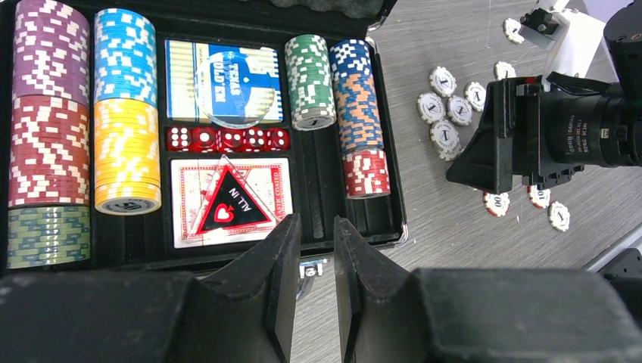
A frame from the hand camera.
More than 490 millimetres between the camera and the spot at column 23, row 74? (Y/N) N
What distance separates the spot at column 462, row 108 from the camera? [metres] 0.397 metres
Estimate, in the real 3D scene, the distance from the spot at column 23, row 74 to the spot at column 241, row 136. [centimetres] 14.0 centimetres
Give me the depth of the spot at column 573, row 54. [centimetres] 27.3 centimetres
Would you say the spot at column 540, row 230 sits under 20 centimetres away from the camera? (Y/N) N
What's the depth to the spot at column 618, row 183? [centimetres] 49.6 centimetres
